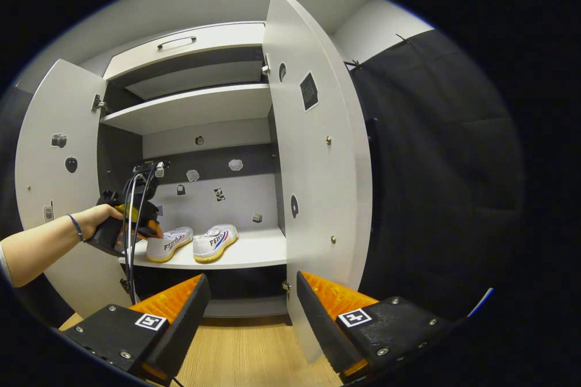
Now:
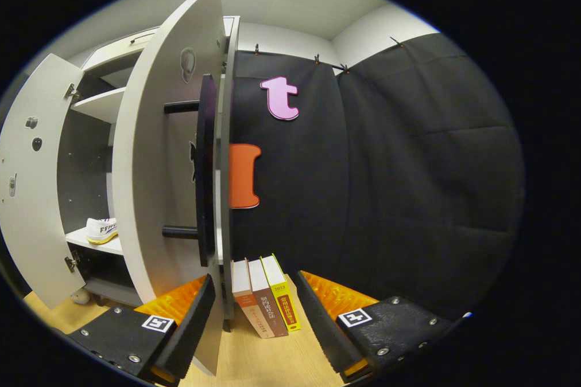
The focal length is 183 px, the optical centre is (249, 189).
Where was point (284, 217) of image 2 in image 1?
hidden
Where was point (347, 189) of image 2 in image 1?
[377, 180]
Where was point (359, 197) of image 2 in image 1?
[388, 187]
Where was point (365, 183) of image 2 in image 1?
[392, 174]
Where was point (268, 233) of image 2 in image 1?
hidden
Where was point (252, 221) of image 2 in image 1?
hidden
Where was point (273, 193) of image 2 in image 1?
hidden
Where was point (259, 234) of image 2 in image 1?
hidden
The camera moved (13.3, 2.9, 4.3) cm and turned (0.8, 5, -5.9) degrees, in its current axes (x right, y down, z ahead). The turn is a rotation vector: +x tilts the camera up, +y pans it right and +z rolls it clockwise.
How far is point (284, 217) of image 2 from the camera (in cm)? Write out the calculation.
Same point in image 1: hidden, so can't triangulate
Depth ≈ 86.2 cm
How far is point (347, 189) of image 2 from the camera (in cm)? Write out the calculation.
Same point in image 1: (377, 180)
Lens distortion: too large to triangulate
Depth ≈ 88.0 cm
